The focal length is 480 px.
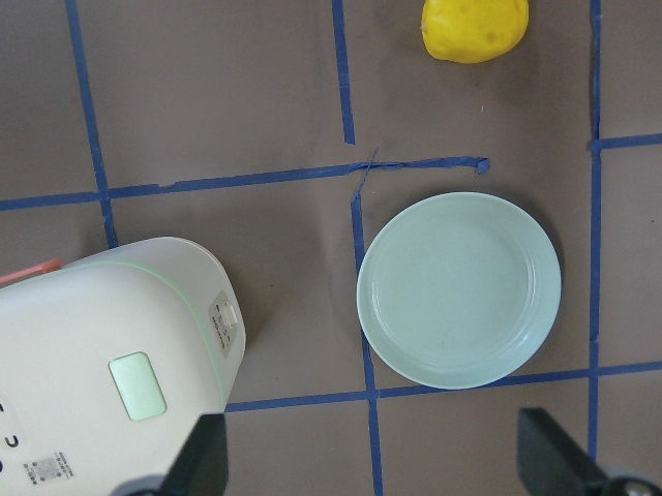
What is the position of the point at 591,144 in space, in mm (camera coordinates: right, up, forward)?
(247, 98, 465)

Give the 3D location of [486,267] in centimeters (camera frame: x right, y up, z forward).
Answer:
(14.9, -2.2, 47.9)

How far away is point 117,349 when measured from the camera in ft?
1.00

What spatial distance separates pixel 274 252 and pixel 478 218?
0.20 metres

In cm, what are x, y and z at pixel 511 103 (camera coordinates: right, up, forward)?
(16.6, 13.5, 45.7)

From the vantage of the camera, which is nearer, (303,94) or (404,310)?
(303,94)

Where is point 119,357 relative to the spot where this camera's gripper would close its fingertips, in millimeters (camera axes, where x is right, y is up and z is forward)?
(-150, -12, 145)

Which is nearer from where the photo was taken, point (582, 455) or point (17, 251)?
point (582, 455)

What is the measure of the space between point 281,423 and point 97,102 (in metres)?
0.37

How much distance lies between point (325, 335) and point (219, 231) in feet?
0.50

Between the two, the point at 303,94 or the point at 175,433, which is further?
the point at 303,94

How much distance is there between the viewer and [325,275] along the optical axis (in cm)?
48.7

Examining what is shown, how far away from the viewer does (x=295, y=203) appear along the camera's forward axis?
472mm

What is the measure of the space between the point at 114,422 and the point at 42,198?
26.6 cm

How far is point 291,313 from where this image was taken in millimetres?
494

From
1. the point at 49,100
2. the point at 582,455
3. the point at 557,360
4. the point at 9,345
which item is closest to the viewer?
the point at 582,455

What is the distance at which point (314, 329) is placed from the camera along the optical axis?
49.7 cm

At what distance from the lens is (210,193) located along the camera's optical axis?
0.47 metres

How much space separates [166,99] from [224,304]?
203 mm

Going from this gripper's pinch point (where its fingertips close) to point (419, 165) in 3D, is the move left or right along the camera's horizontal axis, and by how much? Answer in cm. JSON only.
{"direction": "right", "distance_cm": 6.9}

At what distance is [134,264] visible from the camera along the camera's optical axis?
0.33 meters

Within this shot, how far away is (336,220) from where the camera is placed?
476 millimetres

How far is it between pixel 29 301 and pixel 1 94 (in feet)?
0.85

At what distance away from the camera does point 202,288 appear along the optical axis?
14.77 inches

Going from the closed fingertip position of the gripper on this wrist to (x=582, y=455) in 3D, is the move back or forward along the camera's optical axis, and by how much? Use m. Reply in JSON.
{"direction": "back", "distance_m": 0.042}

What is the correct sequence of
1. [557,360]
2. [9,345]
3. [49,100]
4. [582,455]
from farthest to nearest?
[557,360], [49,100], [9,345], [582,455]

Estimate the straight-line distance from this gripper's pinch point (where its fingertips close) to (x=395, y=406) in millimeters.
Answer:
377
